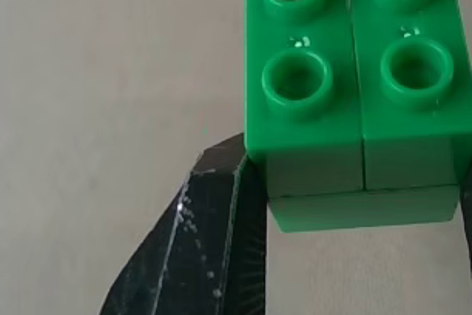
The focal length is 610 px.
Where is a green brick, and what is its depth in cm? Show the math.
Position in the image: (300, 74)
Endpoints: (246, 80), (355, 73)
Span in pixels = √((355 − 246)² + (80 − 73)²) = 109 px
Real span ≈ 1.6 cm
Depth = focal length × real span / span in pixels = 610 × 1.6 / 109 = 9.0 cm
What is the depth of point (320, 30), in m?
0.09
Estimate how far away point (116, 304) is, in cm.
6.6
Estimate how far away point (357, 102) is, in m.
0.09
